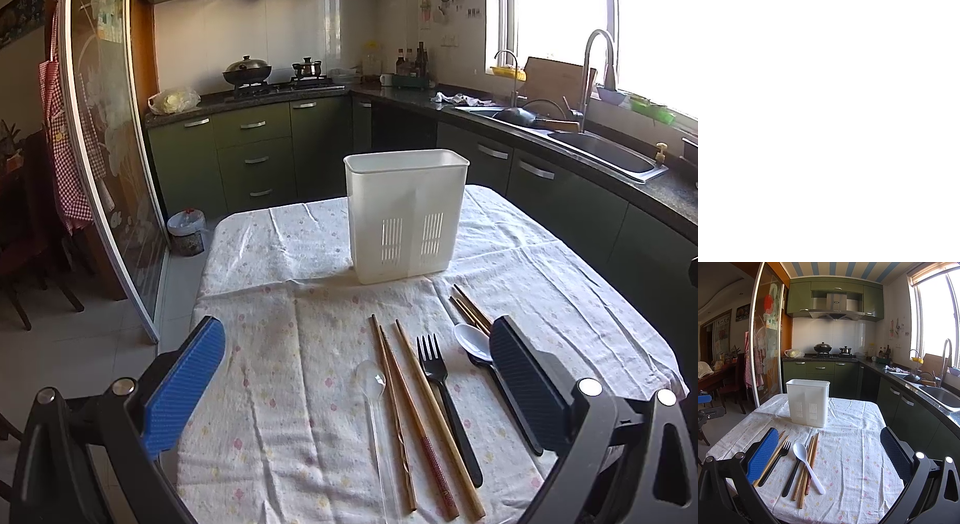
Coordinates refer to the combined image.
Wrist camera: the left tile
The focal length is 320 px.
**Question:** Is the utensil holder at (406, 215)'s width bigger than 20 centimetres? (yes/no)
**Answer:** No

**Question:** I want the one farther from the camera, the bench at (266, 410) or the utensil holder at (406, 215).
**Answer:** The utensil holder, it's more distant.

